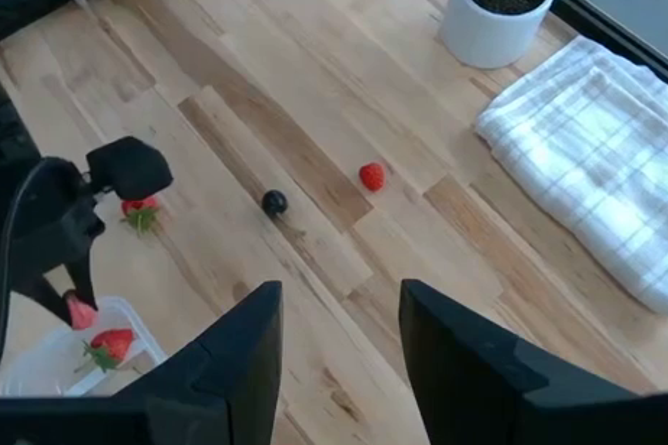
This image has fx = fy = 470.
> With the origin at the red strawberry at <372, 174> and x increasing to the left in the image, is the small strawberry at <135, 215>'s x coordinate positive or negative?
positive
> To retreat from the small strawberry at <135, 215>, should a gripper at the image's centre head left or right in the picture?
right
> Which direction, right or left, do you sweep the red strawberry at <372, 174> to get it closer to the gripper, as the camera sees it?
left
